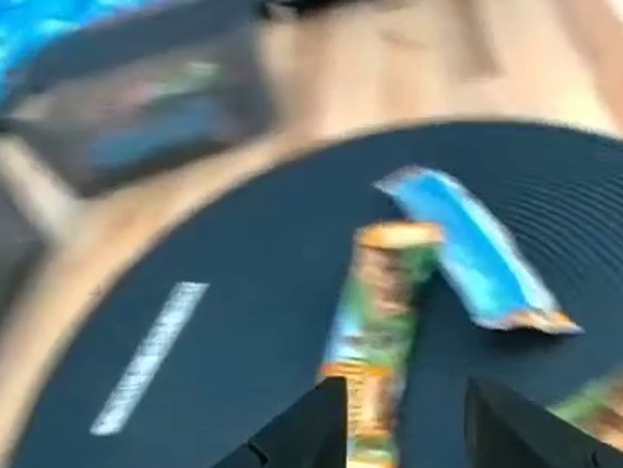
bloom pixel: No bloom in view
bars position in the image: (381,343)
